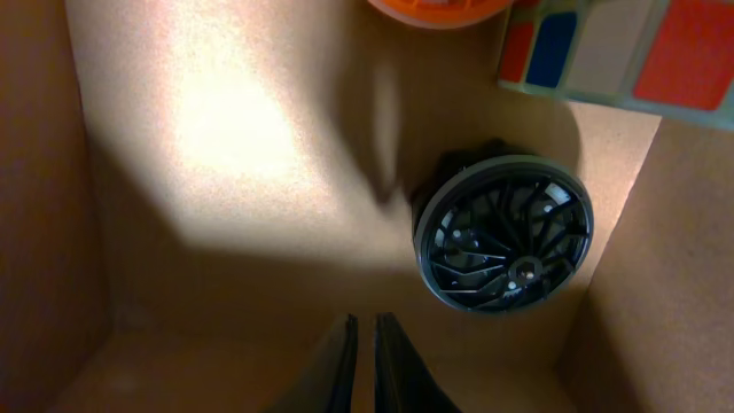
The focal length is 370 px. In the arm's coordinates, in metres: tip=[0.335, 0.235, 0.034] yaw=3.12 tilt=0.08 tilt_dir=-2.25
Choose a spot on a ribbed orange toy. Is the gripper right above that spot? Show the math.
Ribbed orange toy: at (434, 18)
Going straight down, the gripper lands at: (358, 262)
Offset right in the image ≈ 0.016 m
Offset up in the image ≈ 0.075 m
Image right, in the arm's axes = (cos(yaw), sin(yaw)) = (cos(3.12), sin(3.12)) = (-1.000, 0.022)
Image up, in the arm's axes = (-sin(yaw), cos(yaw)) = (-0.022, -1.000)
Move = offset right × image right + offset up × image up = 0.016 × (-1.000, 0.022) + 0.075 × (-0.022, -1.000) = (-0.018, -0.075) m
Goal = tip + move = (0.335, 0.235) + (-0.018, -0.075) = (0.317, 0.160) m
Distance to move = √((-0.018)² + (-0.075)²) = 0.077 m
Lined up (within 0.02 m)? 0.077 ≥ 0.02, so no
